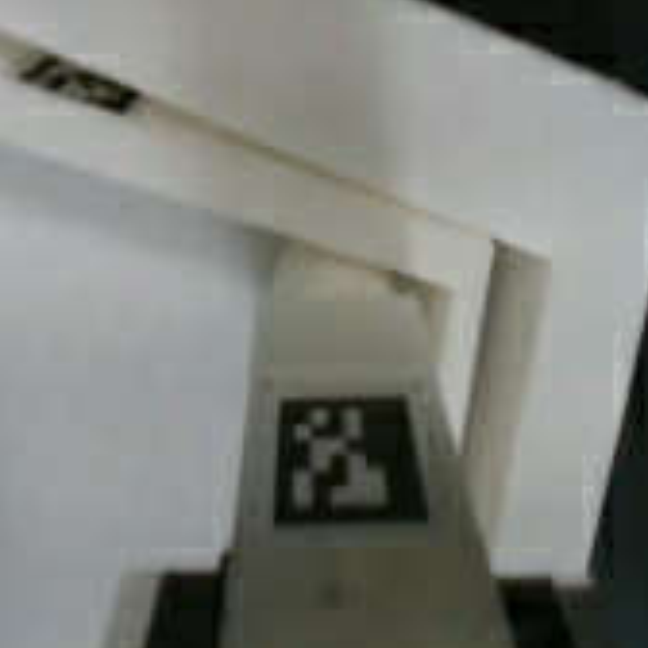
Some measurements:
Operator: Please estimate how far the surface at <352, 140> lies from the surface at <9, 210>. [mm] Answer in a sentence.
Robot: The surface at <352, 140> and the surface at <9, 210> sit about 84 millimetres from each other.
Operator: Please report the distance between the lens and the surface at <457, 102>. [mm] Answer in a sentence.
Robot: The camera sees the surface at <457, 102> at a depth of 113 millimetres.
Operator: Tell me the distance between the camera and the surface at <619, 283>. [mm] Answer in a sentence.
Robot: The camera's distance to the surface at <619, 283> comes out to 121 millimetres.
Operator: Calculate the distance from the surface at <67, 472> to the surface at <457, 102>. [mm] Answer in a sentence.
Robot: As the crow flies, the surface at <67, 472> to the surface at <457, 102> is 109 millimetres.
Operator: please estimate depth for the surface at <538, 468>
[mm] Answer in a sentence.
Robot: The surface at <538, 468> sits 128 millimetres from the camera.
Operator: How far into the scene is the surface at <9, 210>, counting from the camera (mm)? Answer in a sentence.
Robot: The surface at <9, 210> has a depth from the camera of 141 millimetres.
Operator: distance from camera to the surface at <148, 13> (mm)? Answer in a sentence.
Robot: In this image, the depth of the surface at <148, 13> is roughly 109 millimetres.
